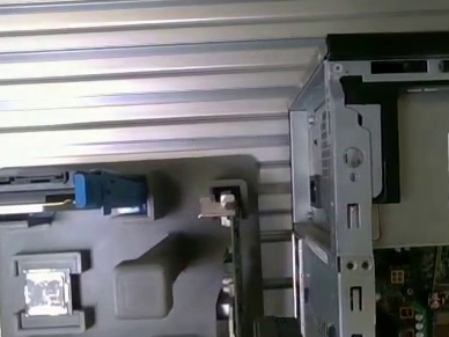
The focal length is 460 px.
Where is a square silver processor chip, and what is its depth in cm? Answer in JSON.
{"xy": [48, 292], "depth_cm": 36.0}
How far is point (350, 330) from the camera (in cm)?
20.9
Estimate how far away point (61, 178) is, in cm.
22.4
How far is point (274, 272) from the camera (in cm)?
37.9
